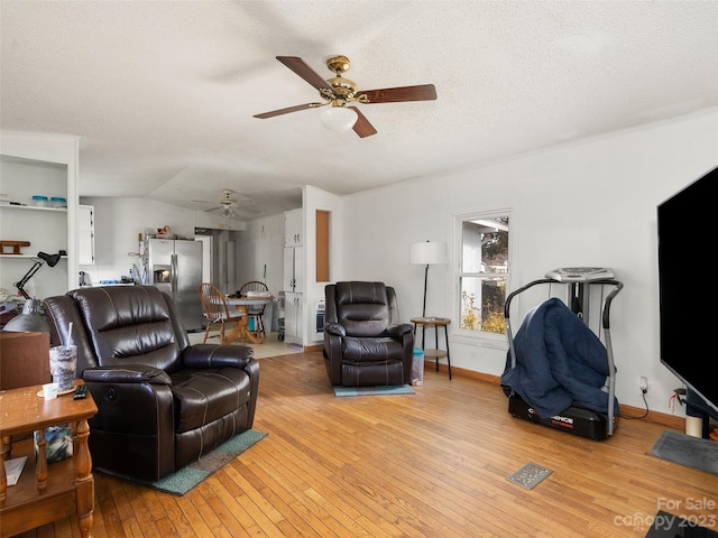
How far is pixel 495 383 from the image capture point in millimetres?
4012

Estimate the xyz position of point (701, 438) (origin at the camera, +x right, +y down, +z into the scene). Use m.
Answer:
(2.10, 1.04, 2.32)

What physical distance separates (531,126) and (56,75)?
3396 millimetres

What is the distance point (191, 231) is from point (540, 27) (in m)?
7.31

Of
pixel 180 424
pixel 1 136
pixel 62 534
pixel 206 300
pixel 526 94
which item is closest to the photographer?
pixel 62 534

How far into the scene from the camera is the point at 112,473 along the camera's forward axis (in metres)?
2.16

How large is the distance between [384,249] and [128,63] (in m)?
3.69

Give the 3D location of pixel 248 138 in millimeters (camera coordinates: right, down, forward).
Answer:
(-1057, -1250, 3619)

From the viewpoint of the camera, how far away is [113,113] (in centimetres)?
301

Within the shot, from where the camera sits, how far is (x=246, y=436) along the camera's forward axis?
270 centimetres

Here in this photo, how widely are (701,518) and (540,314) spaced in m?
1.47

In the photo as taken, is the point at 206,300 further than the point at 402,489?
Yes

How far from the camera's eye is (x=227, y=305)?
20.0 feet

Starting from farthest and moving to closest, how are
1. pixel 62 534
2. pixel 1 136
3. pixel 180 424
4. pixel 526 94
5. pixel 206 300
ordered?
pixel 206 300, pixel 1 136, pixel 526 94, pixel 180 424, pixel 62 534

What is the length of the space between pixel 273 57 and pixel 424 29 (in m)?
0.87

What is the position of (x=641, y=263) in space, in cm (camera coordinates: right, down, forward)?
(228, -4, 306)

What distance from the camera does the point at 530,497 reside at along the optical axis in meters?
2.01

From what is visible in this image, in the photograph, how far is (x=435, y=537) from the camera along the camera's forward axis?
1711 mm

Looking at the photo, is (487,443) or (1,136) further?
(1,136)

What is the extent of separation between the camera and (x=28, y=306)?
255 cm

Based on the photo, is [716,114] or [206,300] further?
[206,300]

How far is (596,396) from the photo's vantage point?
2.80m

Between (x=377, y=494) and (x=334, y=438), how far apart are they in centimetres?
72
